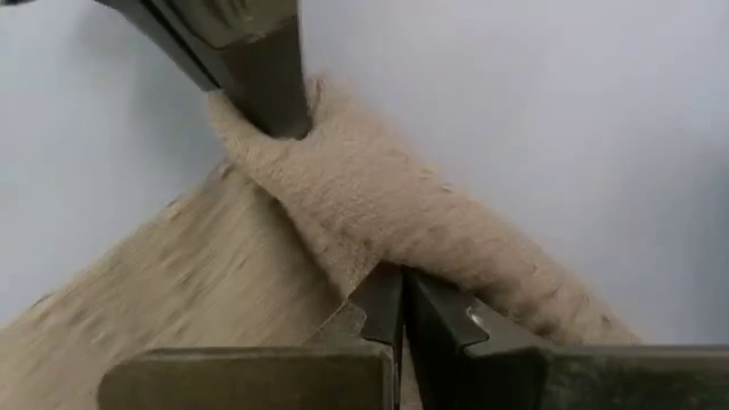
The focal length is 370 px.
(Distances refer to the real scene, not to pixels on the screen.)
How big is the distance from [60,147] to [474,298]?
150 millimetres

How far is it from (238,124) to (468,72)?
8.4 centimetres

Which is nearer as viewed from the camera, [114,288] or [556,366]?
[556,366]

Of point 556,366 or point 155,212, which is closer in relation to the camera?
point 556,366

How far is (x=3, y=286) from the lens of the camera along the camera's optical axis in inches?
4.74

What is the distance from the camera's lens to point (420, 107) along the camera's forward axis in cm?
13.3

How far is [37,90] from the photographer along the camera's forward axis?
0.453 feet

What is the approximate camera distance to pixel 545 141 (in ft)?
0.423

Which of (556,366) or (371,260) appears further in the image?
(371,260)

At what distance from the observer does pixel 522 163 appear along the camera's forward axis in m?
0.127

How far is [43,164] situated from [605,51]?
0.210m

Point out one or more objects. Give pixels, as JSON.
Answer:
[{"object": "thick ridge", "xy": [423, 216]}]

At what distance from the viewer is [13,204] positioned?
127mm

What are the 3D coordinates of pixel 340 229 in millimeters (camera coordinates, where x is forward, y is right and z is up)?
(108, -8, -6)

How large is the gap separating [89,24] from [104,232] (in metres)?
0.085

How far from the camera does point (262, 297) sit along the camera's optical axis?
11.6 centimetres

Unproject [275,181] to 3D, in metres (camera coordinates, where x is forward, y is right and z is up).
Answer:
(0.110, -0.028, 0.008)

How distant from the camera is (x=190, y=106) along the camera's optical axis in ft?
0.436
